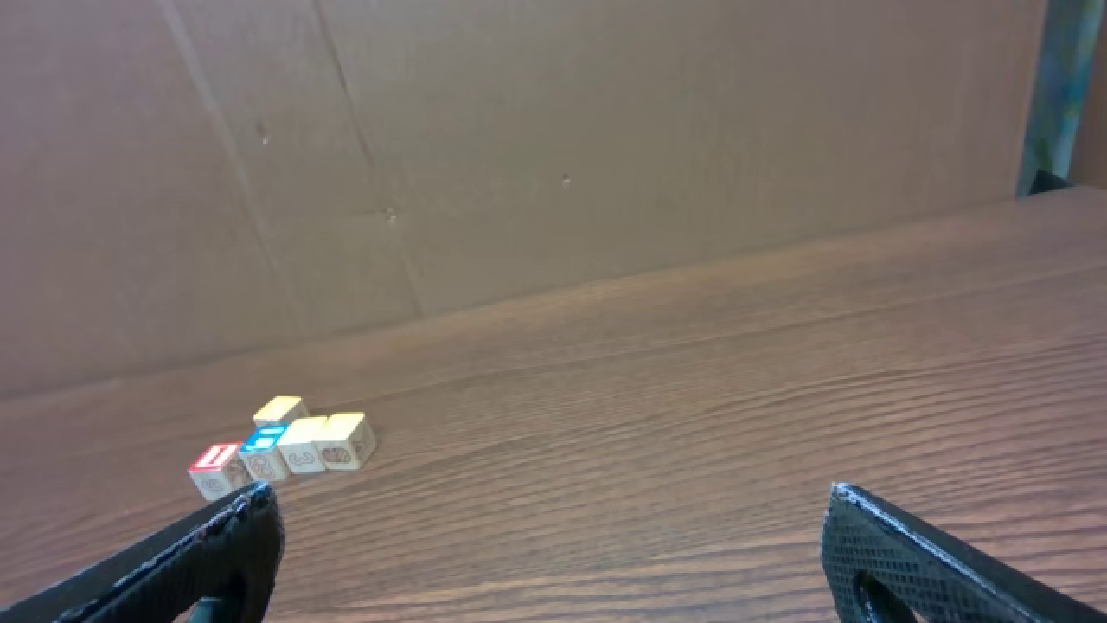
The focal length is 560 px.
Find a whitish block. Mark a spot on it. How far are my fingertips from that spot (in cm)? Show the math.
Where the fingertips would meet: pixel (547, 515), depth ~ 9.5 cm
Whitish block: pixel (217, 473), depth ~ 40.8 cm
Forward = object depth - fingertip depth = 40.8 - 9.5 = 31.3 cm
Right of the fingertips ~ -24.3 cm
Down from the fingertips ~ 8.6 cm
Distance = sqrt(forward**2 + right**2 + down**2) = sqrt(31.3**2 + (-24.3)**2 + 8.6**2) = 40.5 cm
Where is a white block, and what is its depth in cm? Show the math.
Pixel: (298, 440)
Edges: (301, 417), (301, 473)
Size in the image = 473 - 417 = 56 px
Actual size ~ 4.2 cm
Distance from the camera = focal length * actual size / size in the image = 560 * 4.2 / 56 = 42.0 cm
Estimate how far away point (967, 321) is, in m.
0.421
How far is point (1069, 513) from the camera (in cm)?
26.7
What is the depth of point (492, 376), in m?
0.498
